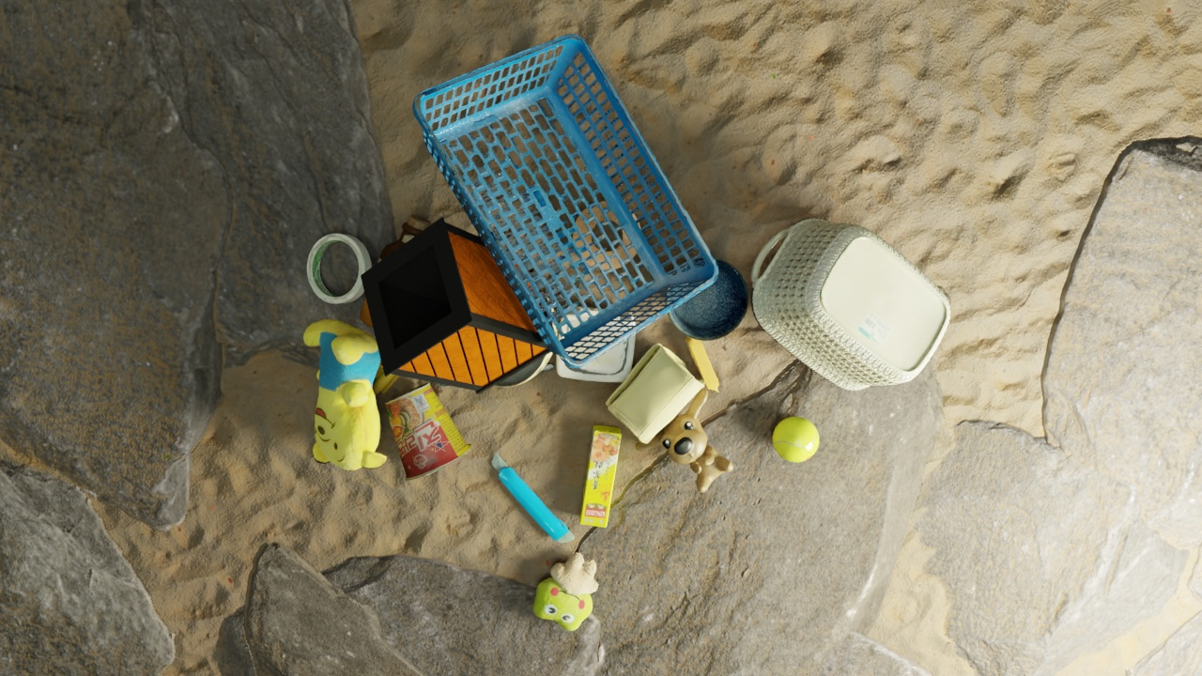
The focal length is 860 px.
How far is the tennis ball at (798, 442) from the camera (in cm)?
123.7
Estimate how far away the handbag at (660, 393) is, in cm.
119.1
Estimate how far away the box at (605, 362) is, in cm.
117.8
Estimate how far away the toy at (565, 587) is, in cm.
128.9
